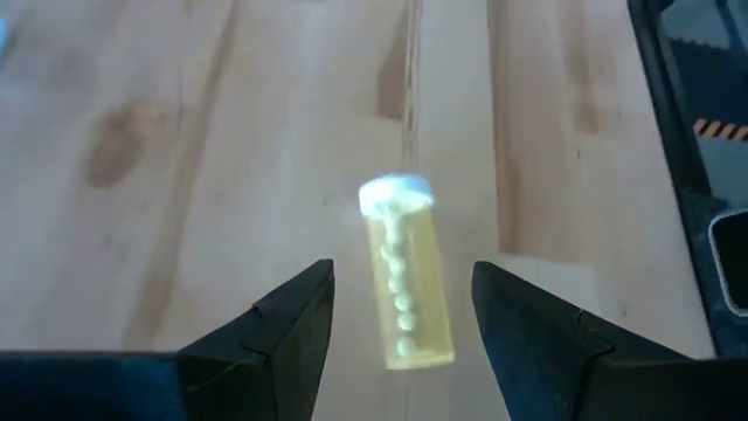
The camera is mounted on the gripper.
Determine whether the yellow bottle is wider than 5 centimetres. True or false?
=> false
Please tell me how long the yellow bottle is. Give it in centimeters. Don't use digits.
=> seven centimetres
